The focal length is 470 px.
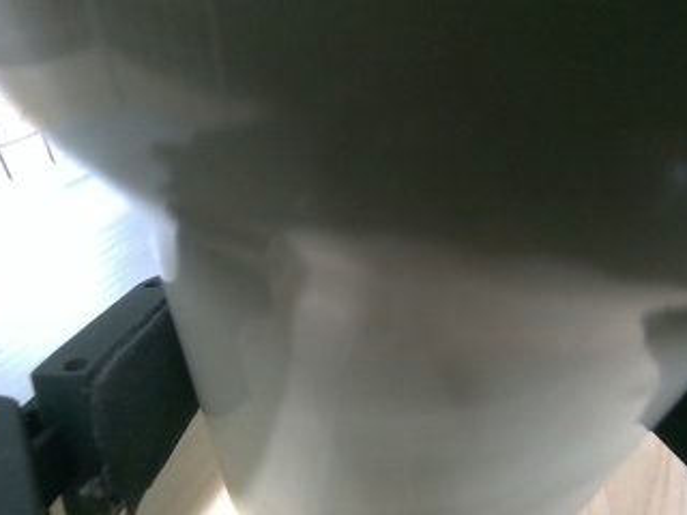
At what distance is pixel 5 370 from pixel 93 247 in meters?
0.07

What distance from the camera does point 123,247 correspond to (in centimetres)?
22.4

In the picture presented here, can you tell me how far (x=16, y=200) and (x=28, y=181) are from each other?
0.02 metres

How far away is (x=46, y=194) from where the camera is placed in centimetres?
25.6

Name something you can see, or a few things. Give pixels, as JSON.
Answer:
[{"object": "white cup", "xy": [421, 408]}]

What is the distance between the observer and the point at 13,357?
0.565 feet

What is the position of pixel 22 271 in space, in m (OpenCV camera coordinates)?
(-0.140, 0.006, 0.208)

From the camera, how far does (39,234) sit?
22.8cm

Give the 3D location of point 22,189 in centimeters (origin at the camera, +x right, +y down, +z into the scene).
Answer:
(-17.5, -3.7, 25.9)

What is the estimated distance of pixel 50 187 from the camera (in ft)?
0.86

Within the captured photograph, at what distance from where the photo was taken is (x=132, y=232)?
0.23 m

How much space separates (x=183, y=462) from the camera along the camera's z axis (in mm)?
164

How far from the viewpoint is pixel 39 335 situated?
0.18m
